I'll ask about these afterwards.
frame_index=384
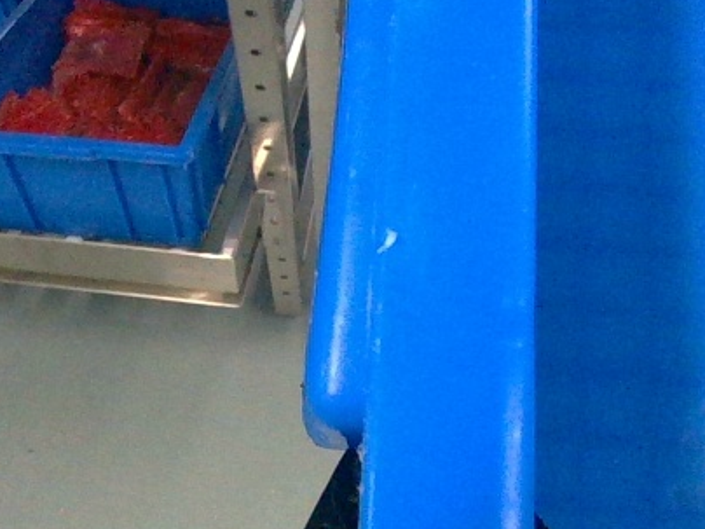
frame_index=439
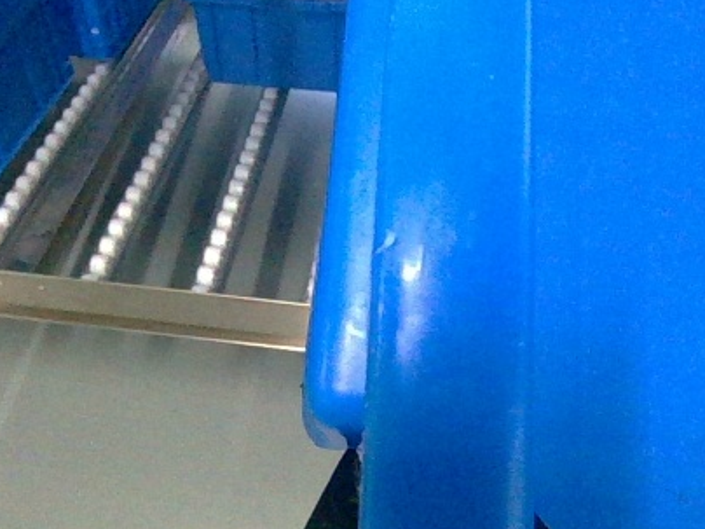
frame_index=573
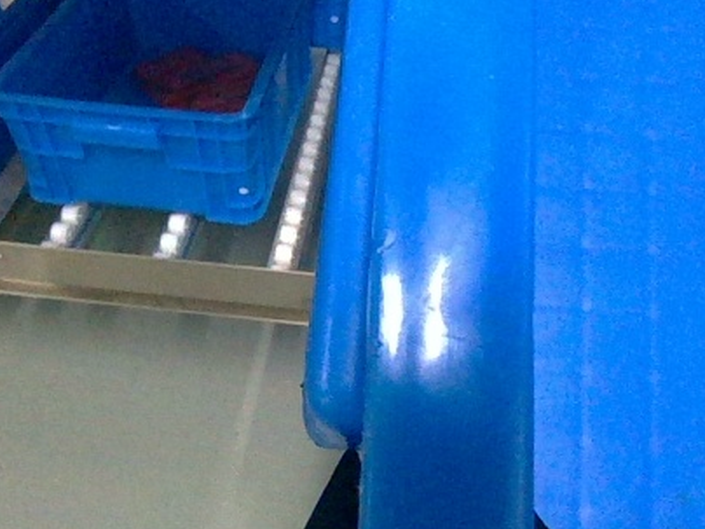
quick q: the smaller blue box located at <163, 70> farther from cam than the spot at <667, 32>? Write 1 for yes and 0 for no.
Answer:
1
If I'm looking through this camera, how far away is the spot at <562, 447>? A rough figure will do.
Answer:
Close to 21 centimeters.
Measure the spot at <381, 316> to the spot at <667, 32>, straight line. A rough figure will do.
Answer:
Best guess: 24 centimeters.
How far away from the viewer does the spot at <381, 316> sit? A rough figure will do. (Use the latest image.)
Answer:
About 7 centimeters from the camera.
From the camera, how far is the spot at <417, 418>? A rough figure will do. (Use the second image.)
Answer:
Maybe 6 centimeters.
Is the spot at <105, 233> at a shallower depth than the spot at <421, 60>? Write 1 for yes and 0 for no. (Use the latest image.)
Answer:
0
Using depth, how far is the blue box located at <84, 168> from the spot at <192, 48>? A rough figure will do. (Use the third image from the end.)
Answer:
Estimated: 36 centimeters.
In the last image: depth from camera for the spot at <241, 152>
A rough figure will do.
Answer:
Roughly 81 centimeters.
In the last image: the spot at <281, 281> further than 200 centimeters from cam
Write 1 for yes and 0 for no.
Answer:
0
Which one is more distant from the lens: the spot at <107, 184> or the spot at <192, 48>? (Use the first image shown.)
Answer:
Farther: the spot at <192, 48>
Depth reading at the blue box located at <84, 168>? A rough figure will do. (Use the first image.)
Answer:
The depth is 92 centimeters.
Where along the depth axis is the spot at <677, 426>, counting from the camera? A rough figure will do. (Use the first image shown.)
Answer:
I'd say 22 centimeters.
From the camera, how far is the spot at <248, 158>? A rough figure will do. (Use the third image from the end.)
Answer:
Around 108 centimeters.
